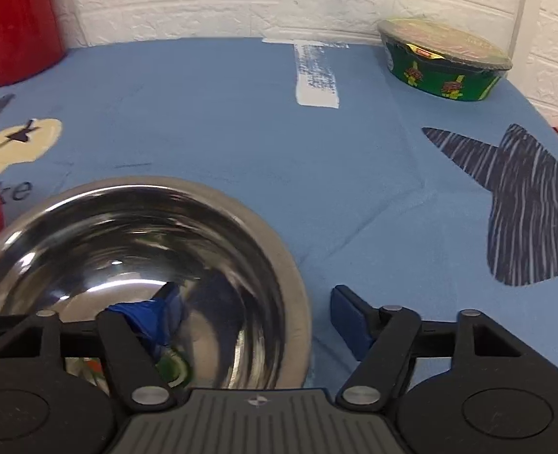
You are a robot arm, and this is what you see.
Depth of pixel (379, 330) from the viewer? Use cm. 9.7 cm.
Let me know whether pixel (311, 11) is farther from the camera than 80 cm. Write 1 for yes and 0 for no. 0
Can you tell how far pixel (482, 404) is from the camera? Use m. 0.051 m.
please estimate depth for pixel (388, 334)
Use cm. 8.3 cm.
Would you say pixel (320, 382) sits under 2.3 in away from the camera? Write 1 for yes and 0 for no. 0
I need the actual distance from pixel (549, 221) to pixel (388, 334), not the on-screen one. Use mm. 219 mm.
